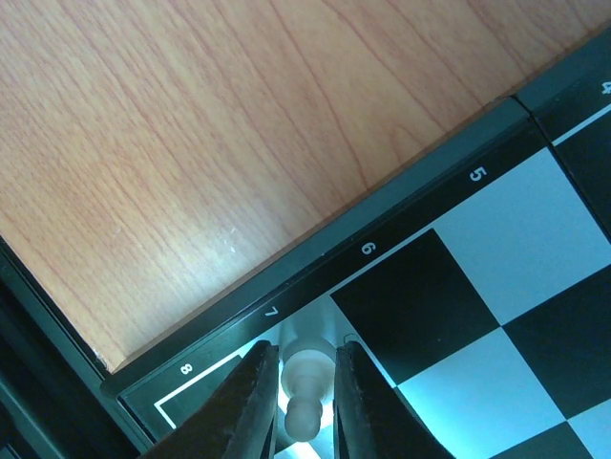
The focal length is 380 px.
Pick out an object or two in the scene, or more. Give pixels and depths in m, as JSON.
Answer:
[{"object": "white pawn", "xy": [307, 383], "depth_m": 0.090}]

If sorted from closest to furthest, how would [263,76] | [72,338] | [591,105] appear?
1. [591,105]
2. [263,76]
3. [72,338]

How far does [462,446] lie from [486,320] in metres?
0.037

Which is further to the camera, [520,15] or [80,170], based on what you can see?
[80,170]

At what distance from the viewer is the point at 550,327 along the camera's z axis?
0.093 meters

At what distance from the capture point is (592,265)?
0.294 feet

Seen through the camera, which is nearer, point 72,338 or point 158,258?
point 158,258

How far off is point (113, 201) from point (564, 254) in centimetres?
12.9

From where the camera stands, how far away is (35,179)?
120mm

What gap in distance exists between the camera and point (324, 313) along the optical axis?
100mm

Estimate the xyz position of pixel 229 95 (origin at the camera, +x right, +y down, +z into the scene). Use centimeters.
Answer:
(-2.2, -3.9, 10.8)

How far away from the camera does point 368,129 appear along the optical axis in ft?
0.346

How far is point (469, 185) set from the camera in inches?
3.54

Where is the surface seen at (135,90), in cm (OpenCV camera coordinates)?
(-5.1, -4.1, 11.1)

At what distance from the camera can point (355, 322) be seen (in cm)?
9.9

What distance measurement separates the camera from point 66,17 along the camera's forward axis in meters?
0.110

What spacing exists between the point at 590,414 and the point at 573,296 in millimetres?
33
